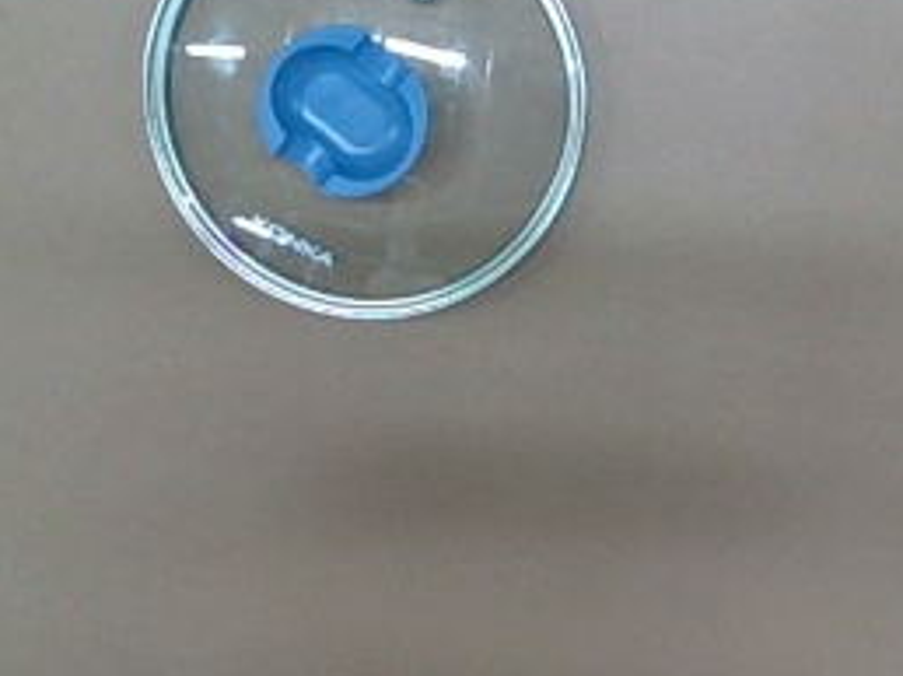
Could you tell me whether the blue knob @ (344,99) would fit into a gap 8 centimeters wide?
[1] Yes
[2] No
1
